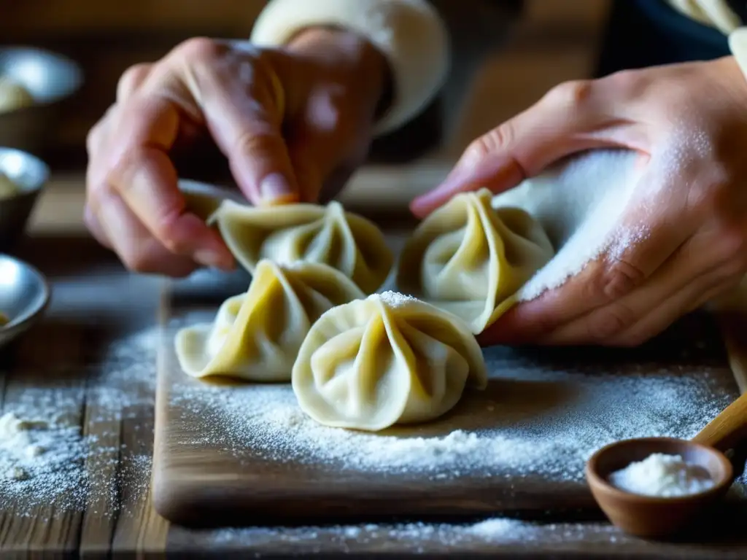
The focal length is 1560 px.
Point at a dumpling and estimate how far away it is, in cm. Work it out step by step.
Location: (384, 364)
Edge pixels: (293, 375), (480, 350)
Size in the image = √((480 - 293)² + (375 - 350)²) = 189 px
Real size ≈ 7.4 cm
Depth = focal length × real size / size in the image = 1560 × 7.4 / 189 = 61.1 cm
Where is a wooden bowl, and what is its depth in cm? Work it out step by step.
Location: (651, 506)
Edge pixels: (591, 490), (733, 480)
Size in the image = √((733 - 591)² + (490 - 480)²) = 142 px
Real size ≈ 4.9 cm
Depth = focal length × real size / size in the image = 1560 × 4.9 / 142 = 53.8 cm
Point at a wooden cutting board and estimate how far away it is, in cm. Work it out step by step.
Location: (440, 466)
Edge pixels: (157, 457), (736, 394)
Size in the image = √((736 - 157)² + (457 - 394)²) = 582 px
Real size ≈ 22.1 cm
Depth = focal length × real size / size in the image = 1560 × 22.1 / 582 = 59.2 cm
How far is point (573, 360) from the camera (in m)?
0.658
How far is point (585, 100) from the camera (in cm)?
65.8
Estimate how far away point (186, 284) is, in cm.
75.4
